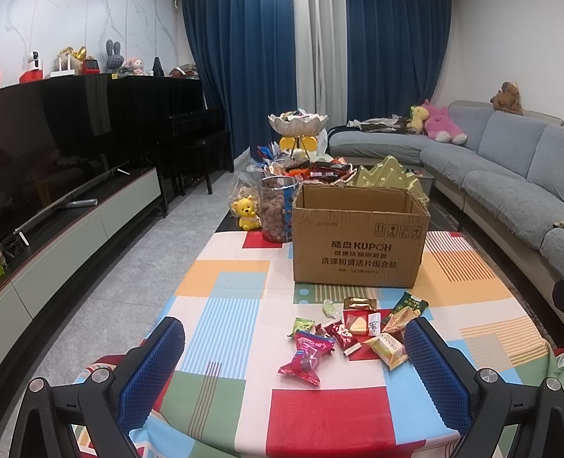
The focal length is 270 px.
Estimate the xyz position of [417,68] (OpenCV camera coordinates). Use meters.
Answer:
(1.449, -1.789, 2.287)

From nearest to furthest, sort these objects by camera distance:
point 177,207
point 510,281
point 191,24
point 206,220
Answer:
point 510,281, point 206,220, point 177,207, point 191,24

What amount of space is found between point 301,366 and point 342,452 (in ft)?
0.419

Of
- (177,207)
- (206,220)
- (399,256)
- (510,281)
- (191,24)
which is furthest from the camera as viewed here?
(191,24)

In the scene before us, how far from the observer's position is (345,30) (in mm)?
2244

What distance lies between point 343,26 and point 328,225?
287.1 centimetres

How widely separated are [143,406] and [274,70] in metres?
2.957

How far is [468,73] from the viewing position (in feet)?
6.781

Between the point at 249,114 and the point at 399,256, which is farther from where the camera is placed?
the point at 249,114

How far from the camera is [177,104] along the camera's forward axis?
2.242m

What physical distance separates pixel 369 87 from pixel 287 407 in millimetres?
2987

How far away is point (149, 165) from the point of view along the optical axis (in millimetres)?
1791

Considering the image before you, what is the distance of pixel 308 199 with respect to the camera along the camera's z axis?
22.44 inches

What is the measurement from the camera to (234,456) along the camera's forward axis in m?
0.215

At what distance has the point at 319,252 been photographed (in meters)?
0.458

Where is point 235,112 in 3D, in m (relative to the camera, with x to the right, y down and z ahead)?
(-0.507, -1.259, 2.685)

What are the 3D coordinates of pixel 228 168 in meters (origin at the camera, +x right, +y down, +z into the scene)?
(-0.596, -0.676, 2.885)

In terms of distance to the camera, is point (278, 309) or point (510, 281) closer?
point (278, 309)

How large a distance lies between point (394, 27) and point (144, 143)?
2.757 m

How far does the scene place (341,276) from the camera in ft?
1.555

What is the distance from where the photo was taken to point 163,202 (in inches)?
73.50

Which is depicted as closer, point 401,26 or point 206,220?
point 206,220

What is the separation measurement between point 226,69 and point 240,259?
2.679 meters
